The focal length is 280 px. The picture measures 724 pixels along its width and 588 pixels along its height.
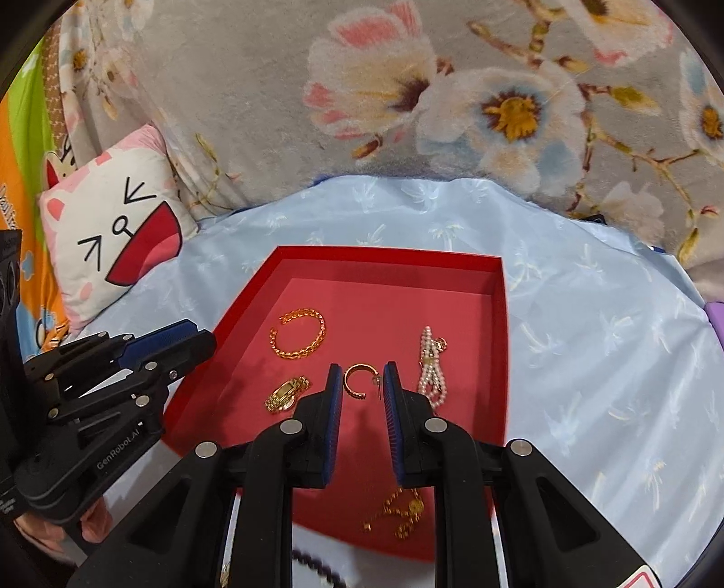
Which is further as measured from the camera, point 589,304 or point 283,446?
point 589,304

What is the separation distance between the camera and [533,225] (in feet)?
0.90

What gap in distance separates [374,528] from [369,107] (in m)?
0.42

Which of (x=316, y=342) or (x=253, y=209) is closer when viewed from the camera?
(x=316, y=342)

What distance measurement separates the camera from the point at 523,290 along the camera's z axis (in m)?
0.25

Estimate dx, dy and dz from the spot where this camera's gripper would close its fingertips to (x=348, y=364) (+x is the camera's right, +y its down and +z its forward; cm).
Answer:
(-1.5, 1.6, 11.3)

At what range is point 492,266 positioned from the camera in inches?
9.43

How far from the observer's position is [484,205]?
0.974 feet

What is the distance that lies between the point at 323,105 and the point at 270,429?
1.210 feet

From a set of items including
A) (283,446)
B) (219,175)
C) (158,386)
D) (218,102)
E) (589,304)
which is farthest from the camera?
(219,175)

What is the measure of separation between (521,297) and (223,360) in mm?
297

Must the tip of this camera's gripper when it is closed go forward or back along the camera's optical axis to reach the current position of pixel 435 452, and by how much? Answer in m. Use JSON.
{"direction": "back", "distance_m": 0.062}

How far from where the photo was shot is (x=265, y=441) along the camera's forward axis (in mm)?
66

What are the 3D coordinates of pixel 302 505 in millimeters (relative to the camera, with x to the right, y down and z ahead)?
(-44, 146, 161)

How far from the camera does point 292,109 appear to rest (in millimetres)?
308

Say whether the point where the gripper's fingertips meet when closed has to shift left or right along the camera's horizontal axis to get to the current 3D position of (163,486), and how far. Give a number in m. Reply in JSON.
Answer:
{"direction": "left", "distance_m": 0.051}

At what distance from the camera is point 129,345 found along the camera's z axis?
11.8cm

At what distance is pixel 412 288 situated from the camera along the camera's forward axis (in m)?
0.29

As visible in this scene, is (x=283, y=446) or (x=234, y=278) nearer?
(x=283, y=446)

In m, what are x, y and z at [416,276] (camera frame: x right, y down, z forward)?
(0.053, -0.028, 0.278)

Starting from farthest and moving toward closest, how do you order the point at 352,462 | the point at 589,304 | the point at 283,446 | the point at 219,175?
the point at 219,175 → the point at 589,304 → the point at 352,462 → the point at 283,446

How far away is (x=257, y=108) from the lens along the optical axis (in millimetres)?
311

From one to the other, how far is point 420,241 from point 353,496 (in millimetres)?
264

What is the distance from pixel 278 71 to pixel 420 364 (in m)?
0.39

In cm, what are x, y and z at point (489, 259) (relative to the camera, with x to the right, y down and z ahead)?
(11.5, -4.1, 23.6)

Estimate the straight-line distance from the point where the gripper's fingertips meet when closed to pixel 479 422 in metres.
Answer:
0.11

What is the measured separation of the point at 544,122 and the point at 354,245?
28.2cm
